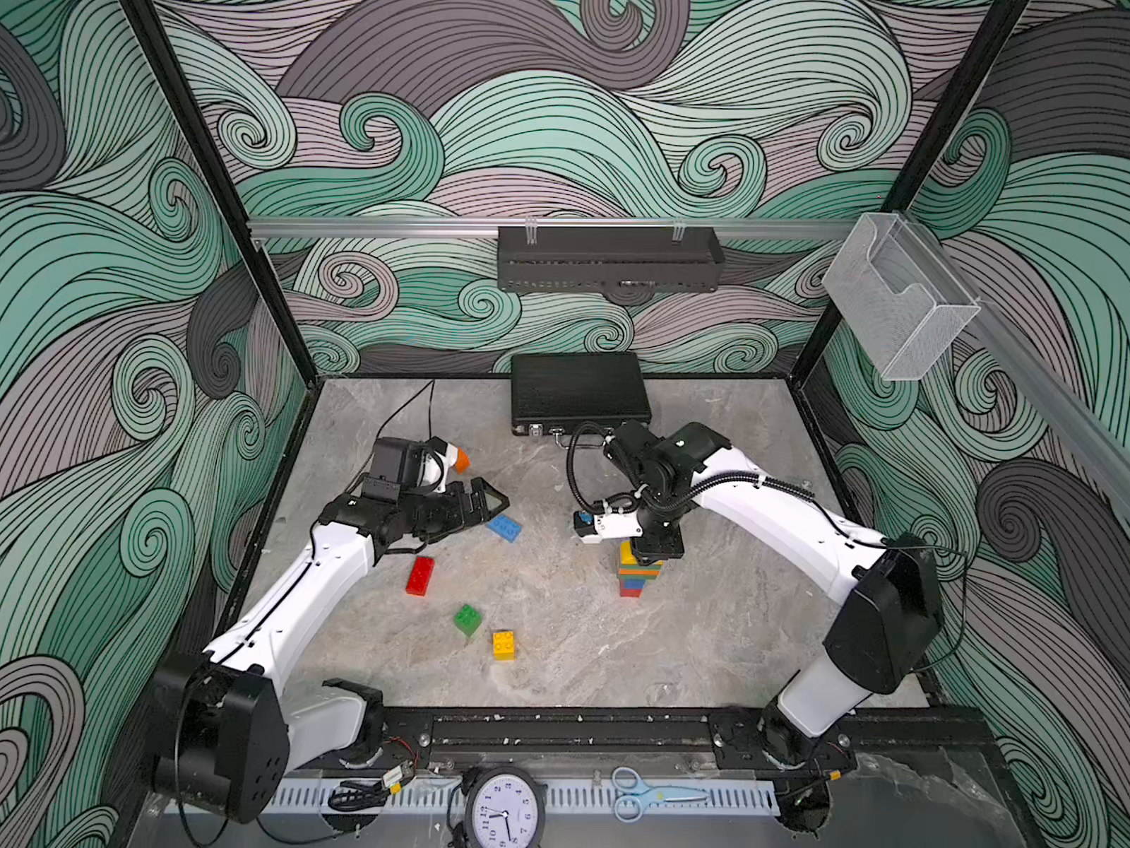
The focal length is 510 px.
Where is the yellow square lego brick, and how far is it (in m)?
(503, 643), 0.807 m
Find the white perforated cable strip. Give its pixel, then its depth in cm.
(585, 796), 71.1 cm
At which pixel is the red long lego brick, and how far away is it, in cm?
(423, 567), 90.9 cm
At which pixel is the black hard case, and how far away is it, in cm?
(548, 393), 113.4 cm
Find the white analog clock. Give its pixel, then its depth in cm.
(506, 807), 67.9 cm
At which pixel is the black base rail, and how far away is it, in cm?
(662, 726), 76.9 cm
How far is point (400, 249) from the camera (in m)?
1.036
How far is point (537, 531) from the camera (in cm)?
97.7
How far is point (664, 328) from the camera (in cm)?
118.8
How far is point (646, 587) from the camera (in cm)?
90.0
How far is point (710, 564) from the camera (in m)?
0.931
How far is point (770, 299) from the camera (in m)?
1.125
